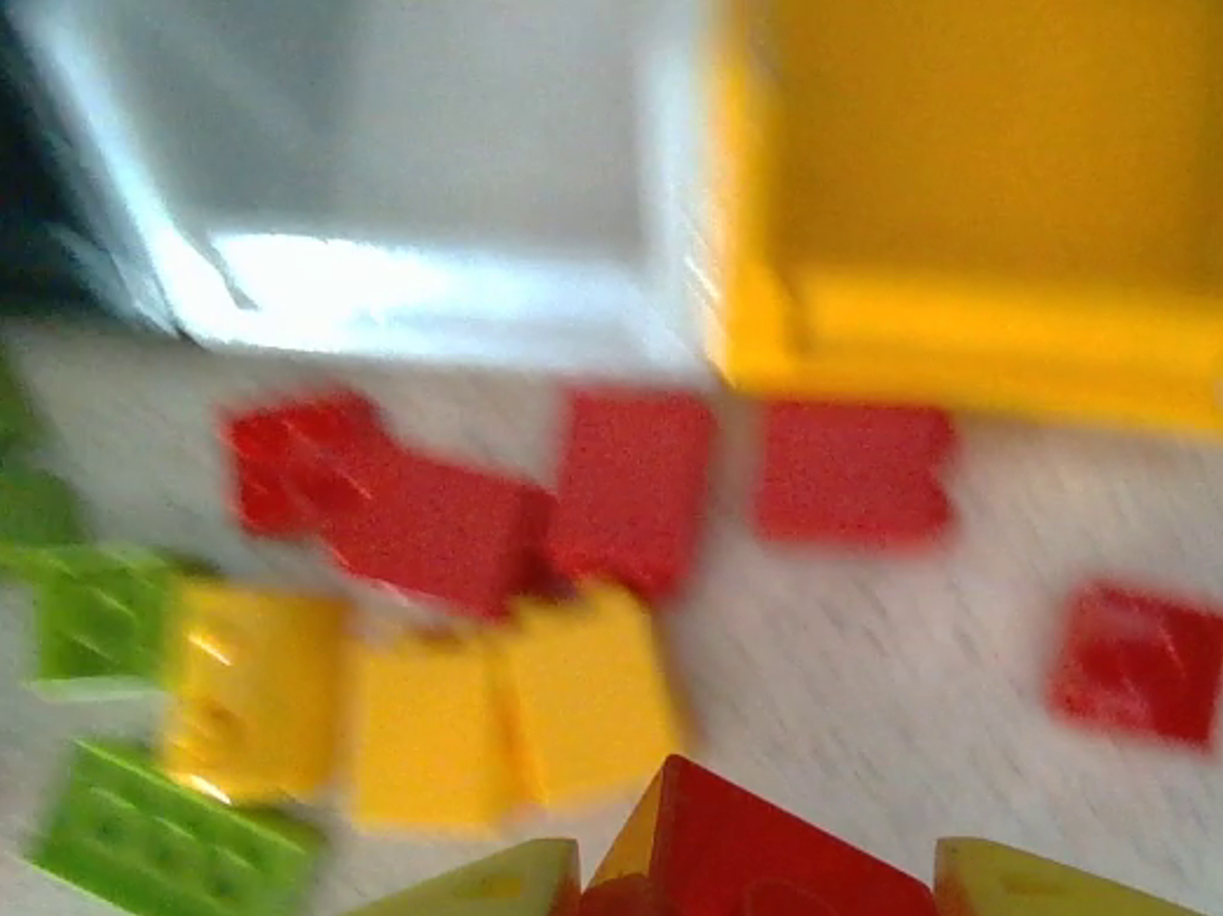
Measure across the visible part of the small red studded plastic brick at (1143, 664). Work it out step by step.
Actual span ≈ 3.1 cm
Opposite edges: (1126, 732), (1160, 598)
Span in the image = √((1160 - 1126)² + (732 - 598)²) = 138 px
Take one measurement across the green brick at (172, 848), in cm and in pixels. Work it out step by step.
Actual span ≈ 6.4 cm
Opposite edges: (62, 797), (298, 906)
Span in the image = √((298 - 62)² + (906 - 797)²) = 260 px
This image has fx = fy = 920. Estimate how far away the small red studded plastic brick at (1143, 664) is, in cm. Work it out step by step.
Distance = focal length · actual span / span in the image = 920 · 3.1 / 138 = 20.7 cm
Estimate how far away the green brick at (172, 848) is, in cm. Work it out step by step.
Distance = focal length · actual span / span in the image = 920 · 6.4 / 260 = 22.6 cm
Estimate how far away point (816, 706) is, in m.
0.218
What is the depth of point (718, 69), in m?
0.150
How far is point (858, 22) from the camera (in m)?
0.226
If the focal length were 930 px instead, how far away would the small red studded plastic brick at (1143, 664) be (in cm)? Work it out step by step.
Distance = focal length · actual span / span in the image = 930 · 3.1 / 138 = 20.9 cm
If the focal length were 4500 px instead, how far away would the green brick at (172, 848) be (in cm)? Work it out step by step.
Distance = focal length · actual span / span in the image = 4500 · 6.4 / 260 = 110.8 cm
